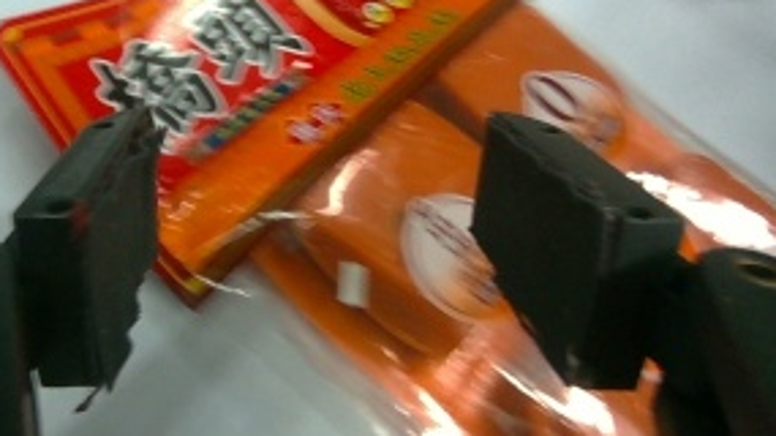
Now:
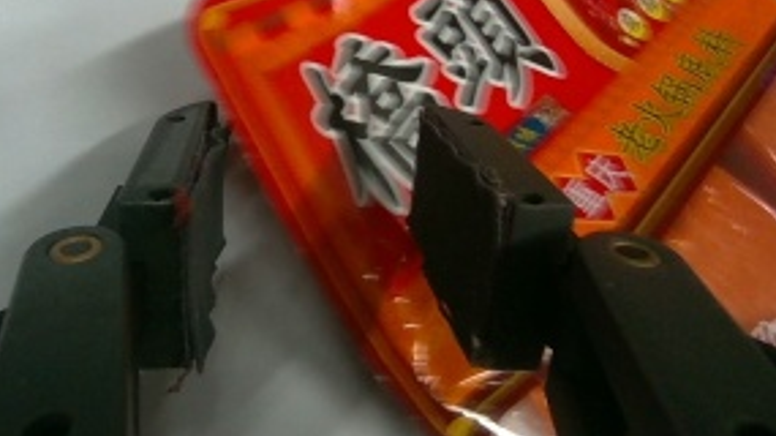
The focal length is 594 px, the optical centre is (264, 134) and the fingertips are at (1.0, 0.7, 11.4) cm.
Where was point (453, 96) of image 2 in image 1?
[214, 74]
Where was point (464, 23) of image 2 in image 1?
[227, 24]
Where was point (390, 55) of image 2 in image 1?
[165, 50]
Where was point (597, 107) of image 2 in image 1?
[334, 72]
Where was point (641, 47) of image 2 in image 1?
[381, 28]
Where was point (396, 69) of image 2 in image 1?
[169, 59]
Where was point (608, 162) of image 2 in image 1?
[329, 106]
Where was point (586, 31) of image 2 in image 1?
[334, 21]
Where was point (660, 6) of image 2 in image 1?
out of view
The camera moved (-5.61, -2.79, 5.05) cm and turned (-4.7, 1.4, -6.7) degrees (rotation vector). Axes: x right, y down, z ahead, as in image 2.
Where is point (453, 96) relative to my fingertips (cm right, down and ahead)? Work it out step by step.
In image 1: (214, 74)
Lens distortion: small
Without the rotation = (214, 74) rotated by (4.7, -1.4, 6.7) degrees = (209, 18)
Parallax in x = 209 - 453 = -244 px
Pixels from centre = 209 - 264 = -55 px
Depth = (focal length · move right - pixels from centre · move ahead) / parallax = (594 · (-5.61) - (-55) · 5.05) / (-244) = (-3332.34 - (-277.75)) / (-244) = -3054.59 / (-244) = 12.5 cm
Right of the camera = (x - centre x) · depth / focal length = (453 - 264) · 12.5 / 594 = 4.0 cm
Down from the camera = (y - centre y) · depth / focal length = (96 - 134) · 12.5 / 594 = -0.8 cm
From the fingertips = (right, down, depth) - fingertips = (4.0, -0.8, 12.5) - (1.0, 0.7, 11.4) = (3.0, -1.5, 1.1) cm
Between the fingers? no
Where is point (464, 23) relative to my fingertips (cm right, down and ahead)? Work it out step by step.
In image 1: (227, 24)
Lens distortion: small
Without the rotation = (227, 24) rotated by (4.7, -1.4, 6.7) degrees = (228, -32)
Parallax in x = 228 - 464 = -236 px
Pixels from centre = 228 - 264 = -36 px
Depth = (focal length · move right - pixels from centre · move ahead) / parallax = (594 · (-5.61) - (-36) · 5.05) / (-236) = (-3332.34 - (-181.8)) / (-236) = -3150.54 / (-236) = 13.3 cm
Right of the camera = (x - centre x) · depth / focal length = (464 - 264) · 13.3 / 594 = 4.5 cm
Down from the camera = (y - centre y) · depth / focal length = (23 - 134) · 13.3 / 594 = -2.5 cm
From the fingertips = (right, down, depth) - fingertips = (4.5, -2.5, 13.3) - (1.0, 0.7, 11.4) = (3.5, -3.2, 1.9) cm
Between the fingers? no
